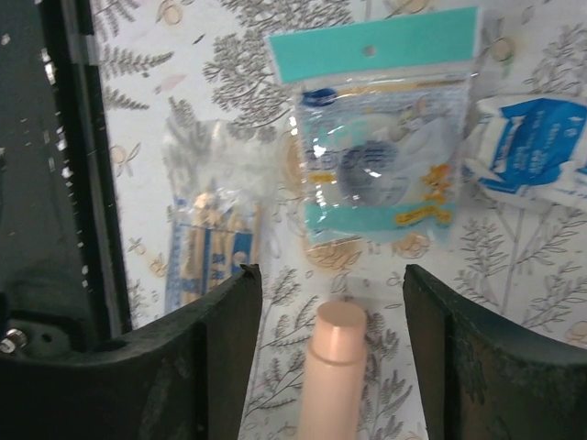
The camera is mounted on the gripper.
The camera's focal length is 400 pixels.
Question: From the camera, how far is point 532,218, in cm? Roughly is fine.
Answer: 17 cm

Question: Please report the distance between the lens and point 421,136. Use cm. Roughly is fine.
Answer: 16 cm

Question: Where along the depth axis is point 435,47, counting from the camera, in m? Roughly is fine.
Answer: 0.14 m

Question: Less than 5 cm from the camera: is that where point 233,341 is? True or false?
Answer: false

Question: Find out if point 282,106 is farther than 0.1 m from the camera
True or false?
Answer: true

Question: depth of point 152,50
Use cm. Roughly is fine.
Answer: 19 cm

